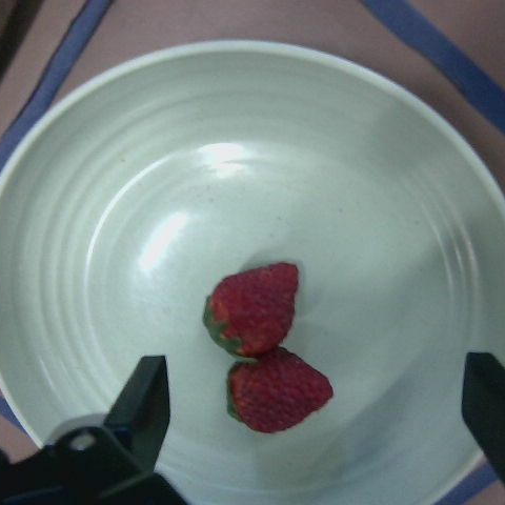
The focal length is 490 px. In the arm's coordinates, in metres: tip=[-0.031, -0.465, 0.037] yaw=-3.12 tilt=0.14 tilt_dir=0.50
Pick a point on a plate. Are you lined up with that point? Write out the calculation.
Plate: pixel (203, 162)
Going straight down, the gripper lands at: (320, 330)
Offset right in the image ~ -0.042 m
Offset up in the image ~ 0.064 m
Image right, in the arm's axes = (cos(yaw), sin(yaw)) = (cos(-3.12), sin(-3.12)) = (-1.000, -0.022)
Image up, in the arm's axes = (-sin(yaw), cos(yaw)) = (0.022, -1.000)
Move = offset right * image right + offset up * image up = -0.042 * (-1.000, -0.022) + 0.064 * (0.022, -1.000) = (0.043, -0.063) m
Target = tip + move = (-0.031, -0.465) + (0.043, -0.063) = (0.012, -0.528) m
Distance to move = sqrt(0.043**2 + (-0.063)**2) = 0.076 m
Lined up (within 0.02 m)? 0.076 >= 0.02, so no
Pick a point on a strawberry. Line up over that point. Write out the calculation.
Strawberry: pixel (276, 389)
Going straight down, the gripper lands at: (320, 330)
Offset right in the image ~ -0.014 m
Offset up in the image ~ -0.013 m
Image right, in the arm's axes = (cos(yaw), sin(yaw)) = (cos(-3.12), sin(-3.12)) = (-1.000, -0.022)
Image up, in the arm's axes = (-sin(yaw), cos(yaw)) = (0.022, -1.000)
Move = offset right * image right + offset up * image up = -0.014 * (-1.000, -0.022) + (-0.013) * (0.022, -1.000) = (0.014, 0.013) m
Target = tip + move = (-0.031, -0.465) + (0.014, 0.013) = (-0.017, -0.452) m
Distance to move = sqrt(0.014**2 + 0.013**2) = 0.019 m
Lined up before moving (within 0.02 m)? 0.019 < 0.02, so yes
